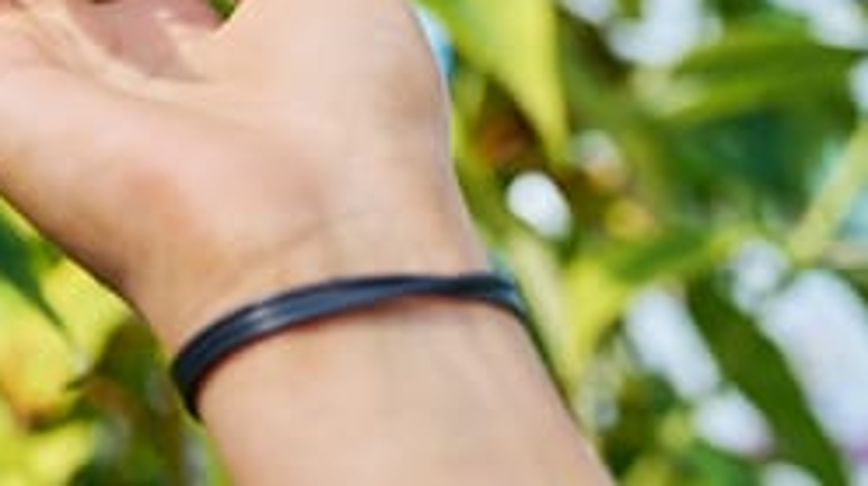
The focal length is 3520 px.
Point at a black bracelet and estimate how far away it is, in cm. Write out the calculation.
Pixel: (320, 309)
Edges: (173, 358), (502, 274)
Span in the image = sqrt((502 - 173)^2 + (358 - 274)^2) = 340 px
Actual span: about 5.9 cm
Depth = focal length * actual span / span in the image = 3520 * 5.9 / 340 = 61.1 cm
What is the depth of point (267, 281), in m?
0.61
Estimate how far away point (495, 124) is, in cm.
102.6
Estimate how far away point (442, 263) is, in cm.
62.3
